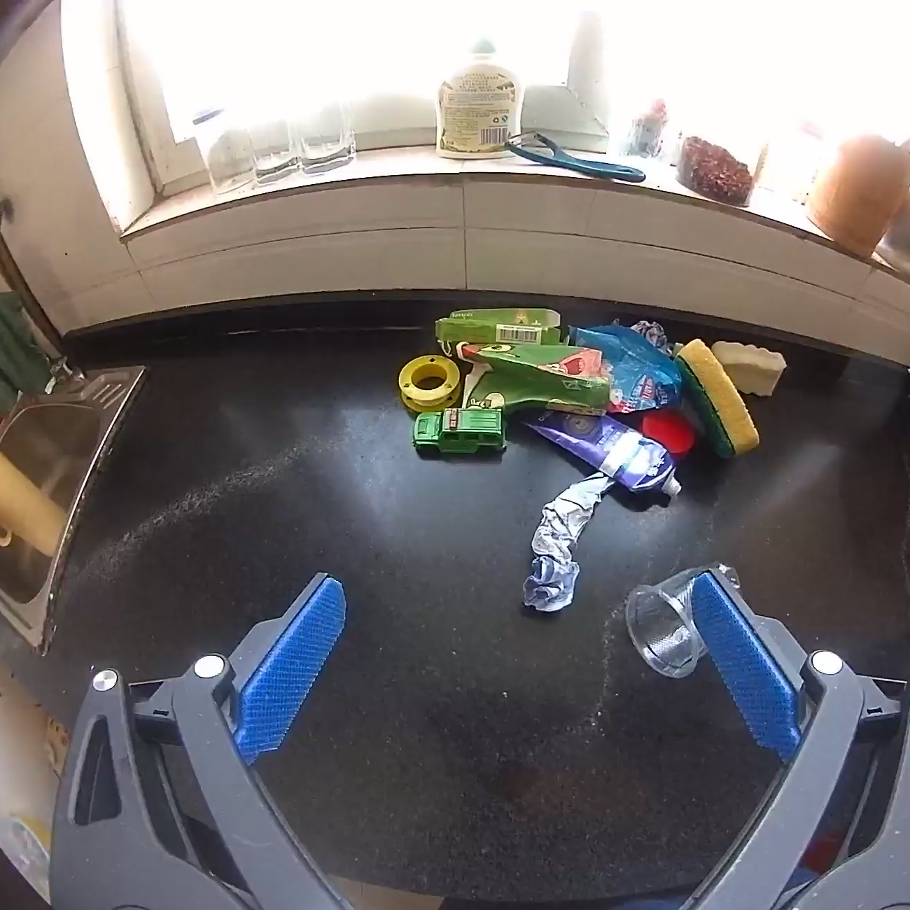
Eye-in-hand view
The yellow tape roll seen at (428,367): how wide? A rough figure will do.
6 centimeters
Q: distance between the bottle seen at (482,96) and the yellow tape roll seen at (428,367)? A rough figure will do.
26 centimeters
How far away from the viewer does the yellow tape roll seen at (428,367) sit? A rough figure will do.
39 centimeters
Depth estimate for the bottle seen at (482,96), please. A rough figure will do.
27 centimeters
